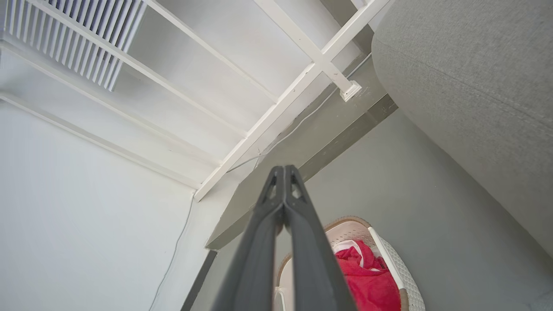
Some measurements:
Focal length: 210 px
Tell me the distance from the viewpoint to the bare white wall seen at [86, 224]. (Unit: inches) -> 33.0 inches
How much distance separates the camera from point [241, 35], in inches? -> 32.7 inches
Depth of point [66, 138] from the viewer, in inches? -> 31.6 inches
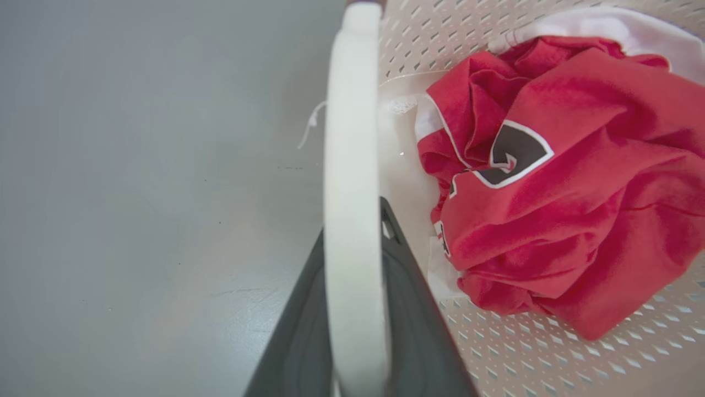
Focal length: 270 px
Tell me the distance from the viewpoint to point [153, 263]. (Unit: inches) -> 7.7 inches
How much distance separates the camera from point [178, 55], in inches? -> 7.2 inches
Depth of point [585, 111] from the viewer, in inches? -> 4.5 inches
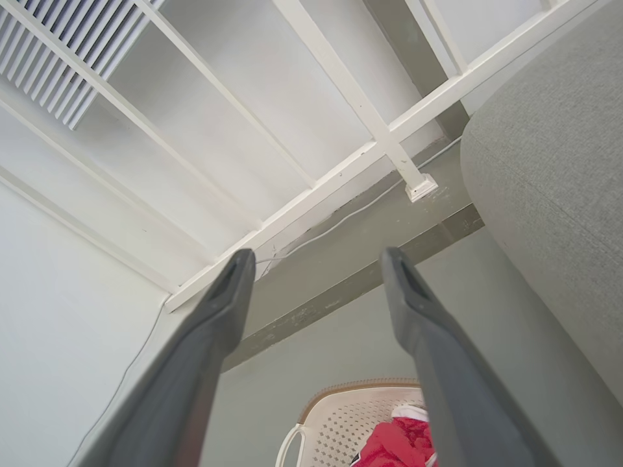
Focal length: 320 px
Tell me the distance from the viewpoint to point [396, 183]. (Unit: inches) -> 36.1 inches
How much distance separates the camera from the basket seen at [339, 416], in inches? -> 20.1 inches
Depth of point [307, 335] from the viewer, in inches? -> 34.0 inches
